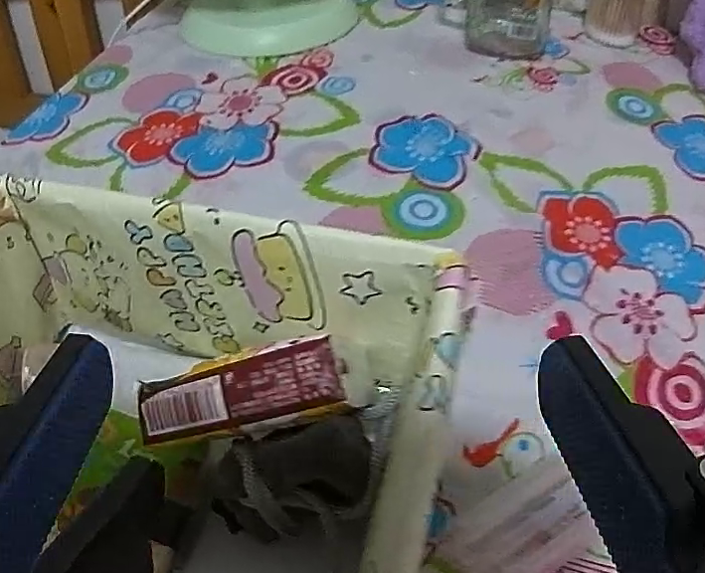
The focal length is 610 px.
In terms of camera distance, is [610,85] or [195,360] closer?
[195,360]

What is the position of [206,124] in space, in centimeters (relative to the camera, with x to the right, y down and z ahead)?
(-10.7, -11.7, 42.9)

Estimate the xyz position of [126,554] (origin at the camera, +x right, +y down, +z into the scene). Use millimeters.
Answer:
(-41, 53, 104)

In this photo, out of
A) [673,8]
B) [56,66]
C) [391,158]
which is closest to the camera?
[391,158]

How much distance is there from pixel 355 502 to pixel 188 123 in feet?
1.079

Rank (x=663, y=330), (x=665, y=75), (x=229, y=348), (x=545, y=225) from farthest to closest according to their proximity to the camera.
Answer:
(x=665, y=75) > (x=545, y=225) > (x=663, y=330) > (x=229, y=348)

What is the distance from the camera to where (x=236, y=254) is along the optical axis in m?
0.218

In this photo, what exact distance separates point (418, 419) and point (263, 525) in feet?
0.263

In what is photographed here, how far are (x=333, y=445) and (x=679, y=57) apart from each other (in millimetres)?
524

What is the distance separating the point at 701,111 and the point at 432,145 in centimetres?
24.7

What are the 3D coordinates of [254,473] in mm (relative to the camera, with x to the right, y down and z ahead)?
(-32, 63, 197)

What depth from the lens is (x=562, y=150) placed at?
404 millimetres

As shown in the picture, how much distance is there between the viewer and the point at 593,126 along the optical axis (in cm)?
42.5

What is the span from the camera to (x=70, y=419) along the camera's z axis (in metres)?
0.097

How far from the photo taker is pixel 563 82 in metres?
0.470

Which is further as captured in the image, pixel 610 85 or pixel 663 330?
pixel 610 85

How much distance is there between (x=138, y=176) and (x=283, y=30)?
20.8cm

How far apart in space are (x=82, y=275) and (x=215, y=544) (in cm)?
12.8

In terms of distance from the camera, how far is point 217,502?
0.679 ft

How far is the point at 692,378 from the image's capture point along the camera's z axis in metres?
0.274

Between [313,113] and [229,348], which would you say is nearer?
[229,348]

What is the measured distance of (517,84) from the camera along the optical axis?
466 millimetres

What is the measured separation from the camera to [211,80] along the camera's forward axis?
47.6cm
